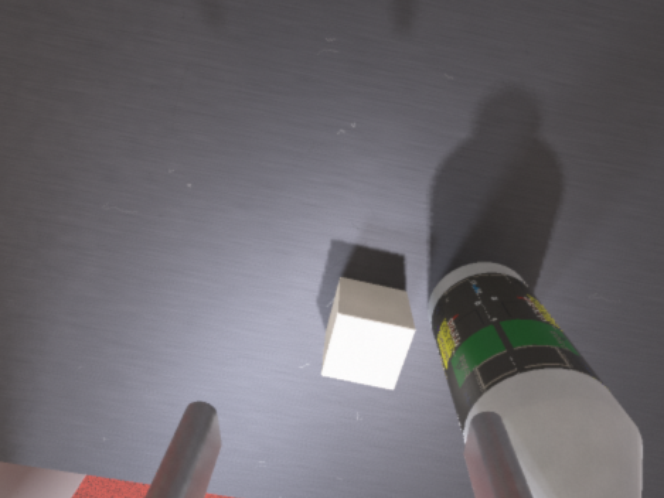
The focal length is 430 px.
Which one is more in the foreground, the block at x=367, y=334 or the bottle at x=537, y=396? bottle
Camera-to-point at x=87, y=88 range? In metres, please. 0.245
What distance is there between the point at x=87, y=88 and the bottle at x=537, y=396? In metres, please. 0.277
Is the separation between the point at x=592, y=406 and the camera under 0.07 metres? No.
